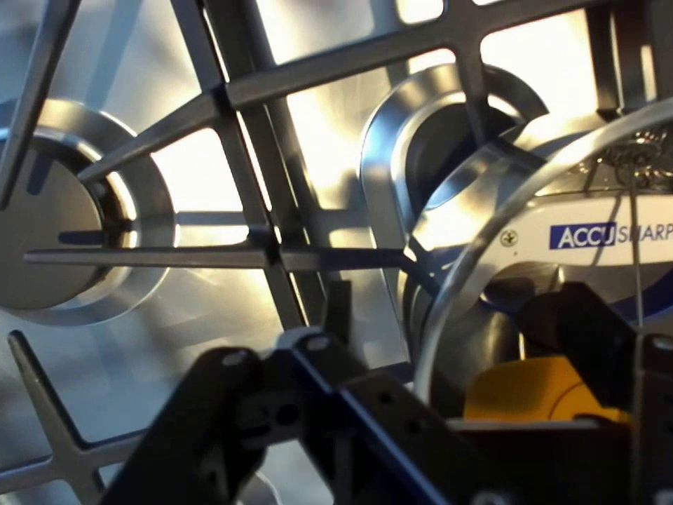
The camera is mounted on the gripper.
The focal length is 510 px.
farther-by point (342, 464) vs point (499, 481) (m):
0.03
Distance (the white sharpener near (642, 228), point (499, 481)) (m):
0.19
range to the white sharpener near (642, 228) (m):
0.22
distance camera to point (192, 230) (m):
0.31
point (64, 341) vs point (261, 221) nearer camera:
point (261, 221)
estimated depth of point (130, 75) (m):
0.29
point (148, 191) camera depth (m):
0.30
